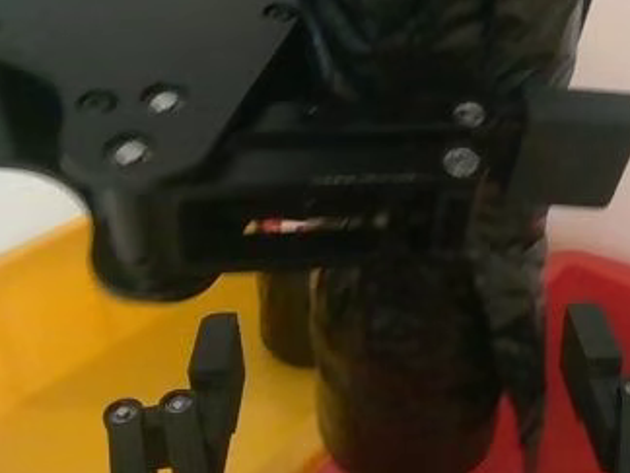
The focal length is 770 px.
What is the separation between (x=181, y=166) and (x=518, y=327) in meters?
0.07

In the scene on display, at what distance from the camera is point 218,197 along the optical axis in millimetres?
100

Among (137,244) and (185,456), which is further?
(185,456)

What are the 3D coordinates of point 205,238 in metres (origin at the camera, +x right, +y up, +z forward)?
(-0.015, 0.000, 0.104)

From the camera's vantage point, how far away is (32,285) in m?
0.34

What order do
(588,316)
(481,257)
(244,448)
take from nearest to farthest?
(481,257), (588,316), (244,448)

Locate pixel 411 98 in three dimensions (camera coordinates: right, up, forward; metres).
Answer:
(0.014, 0.020, 0.111)

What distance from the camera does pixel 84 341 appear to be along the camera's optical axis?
36.4cm

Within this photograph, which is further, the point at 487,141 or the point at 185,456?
the point at 185,456

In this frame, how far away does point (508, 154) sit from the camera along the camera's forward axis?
0.11 m

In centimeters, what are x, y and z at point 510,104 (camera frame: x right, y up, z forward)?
(2.9, 1.9, 10.9)

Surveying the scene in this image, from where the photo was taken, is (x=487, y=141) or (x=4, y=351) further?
(x=4, y=351)

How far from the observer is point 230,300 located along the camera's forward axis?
39.4 centimetres

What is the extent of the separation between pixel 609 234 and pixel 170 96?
0.796 feet

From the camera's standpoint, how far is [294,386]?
343 mm

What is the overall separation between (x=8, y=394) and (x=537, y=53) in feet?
1.00

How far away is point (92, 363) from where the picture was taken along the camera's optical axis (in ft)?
1.21

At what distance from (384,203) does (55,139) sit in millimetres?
53

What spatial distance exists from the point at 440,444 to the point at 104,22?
10.6cm

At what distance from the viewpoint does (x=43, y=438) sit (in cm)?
33.6

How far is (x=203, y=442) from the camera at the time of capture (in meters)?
0.15

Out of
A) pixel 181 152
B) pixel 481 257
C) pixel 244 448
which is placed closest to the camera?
pixel 181 152
